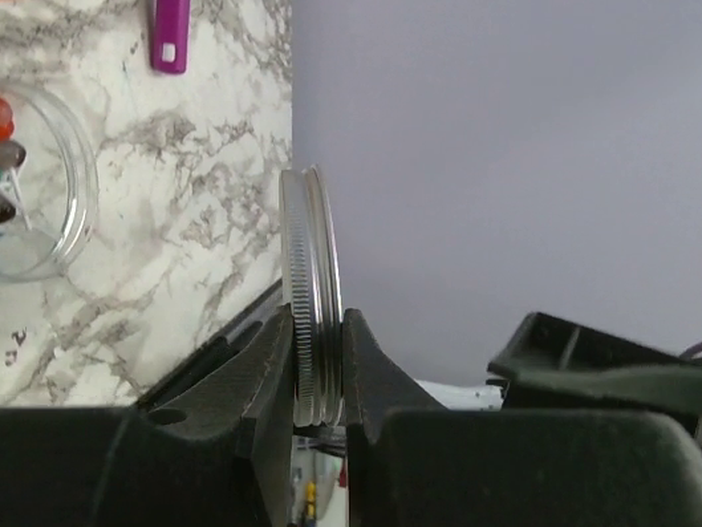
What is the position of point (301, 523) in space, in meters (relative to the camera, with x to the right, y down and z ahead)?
(-0.085, 0.449, 0.900)

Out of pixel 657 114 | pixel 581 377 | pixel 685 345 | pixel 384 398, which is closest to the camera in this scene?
pixel 384 398

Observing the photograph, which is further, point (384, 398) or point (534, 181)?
point (534, 181)

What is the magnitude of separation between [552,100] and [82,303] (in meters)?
0.630

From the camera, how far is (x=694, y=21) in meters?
0.645

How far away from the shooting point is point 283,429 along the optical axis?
0.104 m

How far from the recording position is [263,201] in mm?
652

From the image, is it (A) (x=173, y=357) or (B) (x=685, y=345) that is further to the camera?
(B) (x=685, y=345)

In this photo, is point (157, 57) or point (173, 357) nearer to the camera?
point (157, 57)

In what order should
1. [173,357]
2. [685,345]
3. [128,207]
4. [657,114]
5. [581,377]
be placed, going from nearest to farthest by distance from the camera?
[581,377] < [128,207] < [173,357] < [657,114] < [685,345]

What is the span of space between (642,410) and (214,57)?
45.4 centimetres

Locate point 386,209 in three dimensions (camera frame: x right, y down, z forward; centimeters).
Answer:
(5.4, -8.2, 78.4)

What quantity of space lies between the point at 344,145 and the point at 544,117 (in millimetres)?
283

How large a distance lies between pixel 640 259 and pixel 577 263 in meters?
0.083

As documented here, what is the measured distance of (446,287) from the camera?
2.621ft

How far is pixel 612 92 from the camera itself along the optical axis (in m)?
0.685

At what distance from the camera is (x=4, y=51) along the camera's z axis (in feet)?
0.861

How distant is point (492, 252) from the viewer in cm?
77.1

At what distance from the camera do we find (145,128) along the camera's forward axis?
1.285 ft

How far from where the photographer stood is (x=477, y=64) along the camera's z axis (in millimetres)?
708

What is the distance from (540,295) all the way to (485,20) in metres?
0.396

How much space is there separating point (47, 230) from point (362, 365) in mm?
273

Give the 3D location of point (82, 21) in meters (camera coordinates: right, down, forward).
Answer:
(-0.167, -0.151, 0.316)
